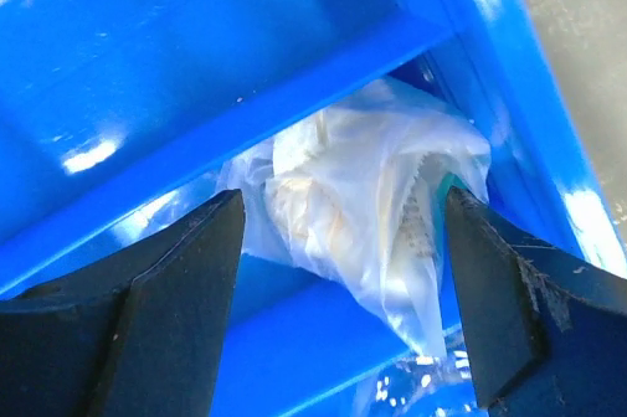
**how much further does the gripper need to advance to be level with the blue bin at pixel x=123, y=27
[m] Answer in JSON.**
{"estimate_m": 0.055}

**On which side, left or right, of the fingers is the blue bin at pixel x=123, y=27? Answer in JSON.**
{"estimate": "left"}

